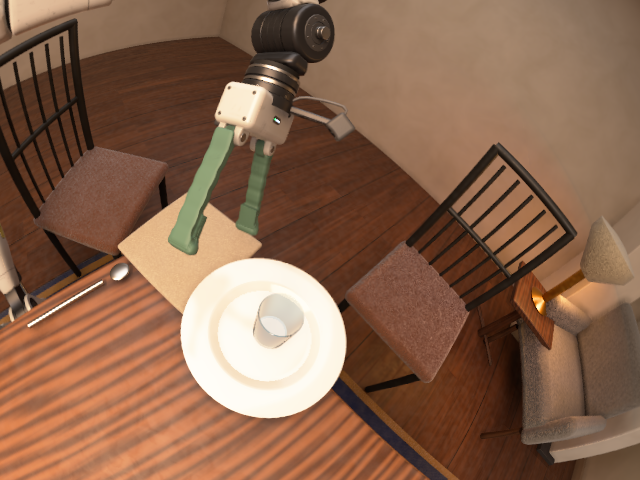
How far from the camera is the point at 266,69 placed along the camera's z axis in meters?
0.236

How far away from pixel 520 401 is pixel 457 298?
4.429 feet

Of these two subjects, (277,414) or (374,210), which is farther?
(374,210)

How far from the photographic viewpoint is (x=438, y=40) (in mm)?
1660

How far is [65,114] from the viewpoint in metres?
1.471

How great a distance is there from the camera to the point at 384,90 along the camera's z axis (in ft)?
7.309

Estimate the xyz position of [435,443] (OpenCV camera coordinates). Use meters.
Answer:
(0.625, 1.101, 1.095)

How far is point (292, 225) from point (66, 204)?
47.77 inches

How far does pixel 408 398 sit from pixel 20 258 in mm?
2268

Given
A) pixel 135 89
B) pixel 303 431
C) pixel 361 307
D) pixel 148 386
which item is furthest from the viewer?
pixel 135 89

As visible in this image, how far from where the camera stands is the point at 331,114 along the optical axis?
2.674 metres

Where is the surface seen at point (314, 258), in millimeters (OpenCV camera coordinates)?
(-31, 105, 1546)

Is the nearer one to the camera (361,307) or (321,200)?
(361,307)

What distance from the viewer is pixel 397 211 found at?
2.070 m

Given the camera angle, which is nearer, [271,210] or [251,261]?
[251,261]

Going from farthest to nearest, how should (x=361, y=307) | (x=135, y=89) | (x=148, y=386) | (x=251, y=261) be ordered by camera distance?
(x=135, y=89) → (x=361, y=307) → (x=251, y=261) → (x=148, y=386)

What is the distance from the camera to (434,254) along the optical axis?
1.937m

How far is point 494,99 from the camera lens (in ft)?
5.287

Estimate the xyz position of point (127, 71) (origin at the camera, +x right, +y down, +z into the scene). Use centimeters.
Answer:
(-213.7, -187.1, 208.5)

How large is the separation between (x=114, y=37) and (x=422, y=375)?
182.62 inches

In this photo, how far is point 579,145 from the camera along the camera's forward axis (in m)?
1.267

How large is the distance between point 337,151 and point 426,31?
1348mm

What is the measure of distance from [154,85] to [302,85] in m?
1.655
